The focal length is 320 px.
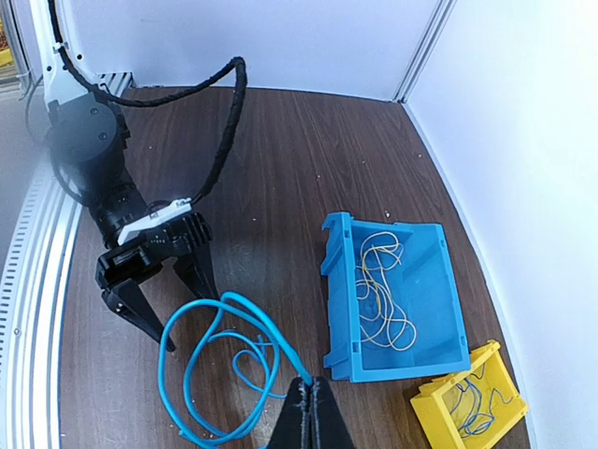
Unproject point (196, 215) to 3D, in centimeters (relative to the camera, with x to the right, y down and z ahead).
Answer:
(-7.5, -0.5, 21.3)

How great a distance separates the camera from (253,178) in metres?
0.538

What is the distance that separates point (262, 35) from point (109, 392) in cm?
73.0

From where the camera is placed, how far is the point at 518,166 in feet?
1.589

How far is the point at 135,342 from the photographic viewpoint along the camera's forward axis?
1.146ft

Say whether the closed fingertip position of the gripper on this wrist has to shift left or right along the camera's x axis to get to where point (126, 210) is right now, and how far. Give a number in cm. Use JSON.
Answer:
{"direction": "left", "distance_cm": 16.3}

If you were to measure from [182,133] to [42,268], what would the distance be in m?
0.352

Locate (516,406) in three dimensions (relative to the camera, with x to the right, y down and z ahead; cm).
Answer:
(31.2, 26.9, 33.7)

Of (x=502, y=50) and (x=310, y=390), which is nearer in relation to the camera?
(x=310, y=390)

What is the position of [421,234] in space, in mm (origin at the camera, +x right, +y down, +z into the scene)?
(176, 18, 451)

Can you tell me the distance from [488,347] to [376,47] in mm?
699

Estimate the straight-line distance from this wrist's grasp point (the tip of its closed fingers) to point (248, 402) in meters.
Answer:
0.311

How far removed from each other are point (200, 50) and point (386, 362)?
729mm

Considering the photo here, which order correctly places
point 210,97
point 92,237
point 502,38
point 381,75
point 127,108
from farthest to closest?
1. point 381,75
2. point 210,97
3. point 127,108
4. point 502,38
5. point 92,237

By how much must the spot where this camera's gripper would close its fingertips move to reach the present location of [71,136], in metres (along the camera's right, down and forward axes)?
(-0.180, -0.121, 0.101)

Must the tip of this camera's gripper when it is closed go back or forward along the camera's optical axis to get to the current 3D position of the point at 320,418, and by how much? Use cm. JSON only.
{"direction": "back", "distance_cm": 2.5}

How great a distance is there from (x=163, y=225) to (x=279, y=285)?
0.267 metres

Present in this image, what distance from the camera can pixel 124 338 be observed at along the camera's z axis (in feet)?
1.143

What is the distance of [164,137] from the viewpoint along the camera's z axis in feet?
1.792

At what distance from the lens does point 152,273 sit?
292 mm

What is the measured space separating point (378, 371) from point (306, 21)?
27.18 inches

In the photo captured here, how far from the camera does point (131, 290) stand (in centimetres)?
23.1

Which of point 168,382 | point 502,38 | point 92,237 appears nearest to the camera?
point 168,382

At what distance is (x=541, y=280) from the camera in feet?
1.423

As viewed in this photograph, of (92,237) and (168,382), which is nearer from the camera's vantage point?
(168,382)

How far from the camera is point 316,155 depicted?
1.976ft

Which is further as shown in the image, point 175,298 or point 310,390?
point 175,298
